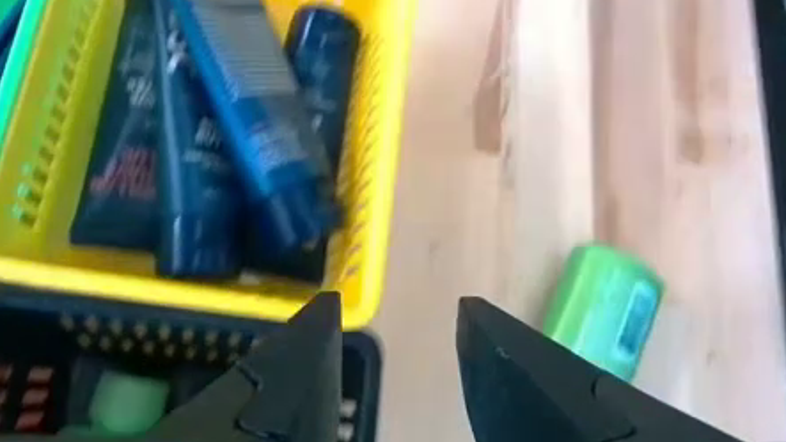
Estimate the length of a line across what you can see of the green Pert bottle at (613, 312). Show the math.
True size ≈ 3.9 cm
Endpoints: (557, 291), (650, 326)
Size in pixels = √((650 - 557)² + (326 - 291)²) = 99 px
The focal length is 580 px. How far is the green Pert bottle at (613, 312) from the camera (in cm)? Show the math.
Depth = focal length × true size / size in pixels = 580 × 3.9 / 99 = 22.8 cm
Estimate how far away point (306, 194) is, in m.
0.19
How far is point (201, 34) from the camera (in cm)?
19.2
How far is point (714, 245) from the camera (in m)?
0.27
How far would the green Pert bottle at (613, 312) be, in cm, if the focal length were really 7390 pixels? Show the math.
Depth = focal length × true size / size in pixels = 7390 × 3.9 / 99 = 291.1 cm
